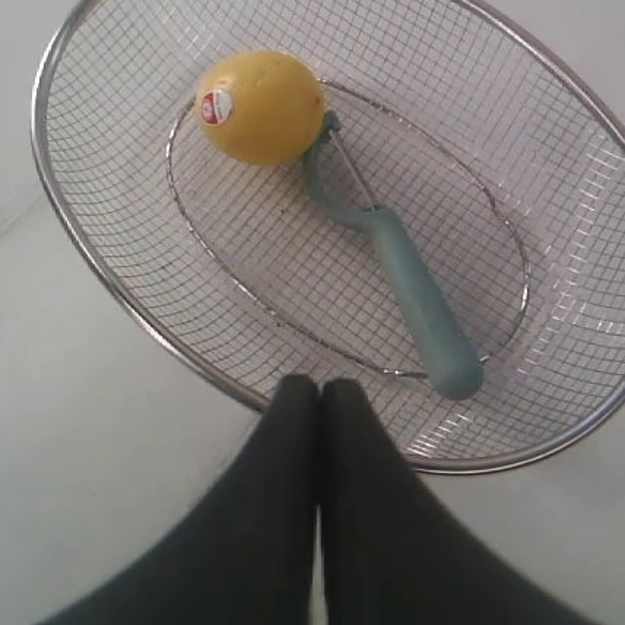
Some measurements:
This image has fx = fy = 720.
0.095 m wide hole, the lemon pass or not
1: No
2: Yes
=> 2
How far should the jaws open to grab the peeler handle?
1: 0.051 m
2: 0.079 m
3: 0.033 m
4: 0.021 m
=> 4
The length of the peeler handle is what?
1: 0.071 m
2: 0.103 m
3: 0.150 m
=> 2
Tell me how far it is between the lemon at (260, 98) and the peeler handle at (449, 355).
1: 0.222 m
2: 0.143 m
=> 2
